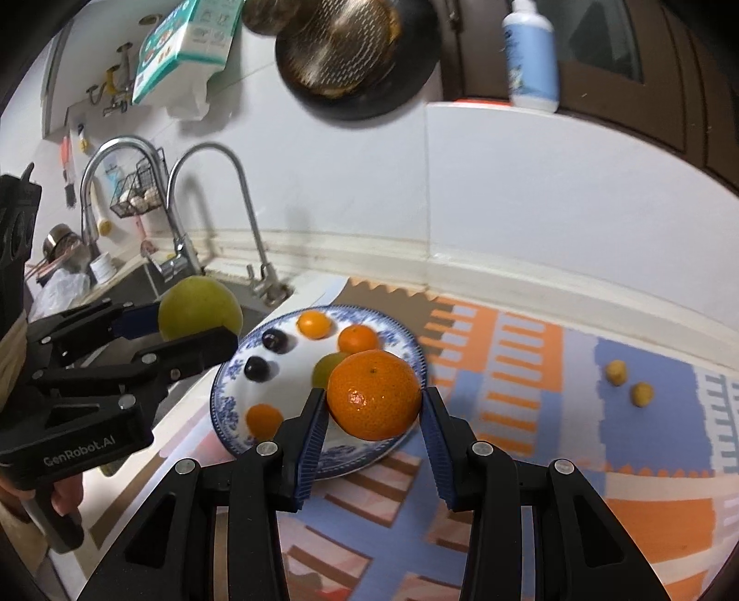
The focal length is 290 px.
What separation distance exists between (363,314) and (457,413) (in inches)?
6.27

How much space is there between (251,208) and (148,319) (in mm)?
254

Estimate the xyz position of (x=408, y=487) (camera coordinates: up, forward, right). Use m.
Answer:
(-0.124, 0.181, 0.026)

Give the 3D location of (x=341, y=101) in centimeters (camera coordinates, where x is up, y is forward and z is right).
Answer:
(25.0, 25.8, -3.7)

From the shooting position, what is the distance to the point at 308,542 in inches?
5.84

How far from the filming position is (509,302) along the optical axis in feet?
1.11

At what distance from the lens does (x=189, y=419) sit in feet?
0.77

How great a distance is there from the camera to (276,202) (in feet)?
1.43

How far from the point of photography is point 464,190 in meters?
0.30

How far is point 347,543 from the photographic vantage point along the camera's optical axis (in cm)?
14.8

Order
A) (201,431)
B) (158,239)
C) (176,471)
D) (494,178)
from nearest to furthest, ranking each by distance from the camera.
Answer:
(176,471) < (201,431) < (494,178) < (158,239)

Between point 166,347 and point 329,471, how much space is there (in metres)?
0.14

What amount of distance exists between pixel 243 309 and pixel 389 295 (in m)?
0.24

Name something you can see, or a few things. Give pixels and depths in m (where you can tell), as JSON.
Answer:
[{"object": "green fruit", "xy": [329, 367]}, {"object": "patterned mat", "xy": [530, 370], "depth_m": 0.253}]

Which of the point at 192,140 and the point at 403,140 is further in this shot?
the point at 192,140

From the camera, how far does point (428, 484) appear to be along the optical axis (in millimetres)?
181

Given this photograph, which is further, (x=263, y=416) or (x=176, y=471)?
(x=263, y=416)

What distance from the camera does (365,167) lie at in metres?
0.33
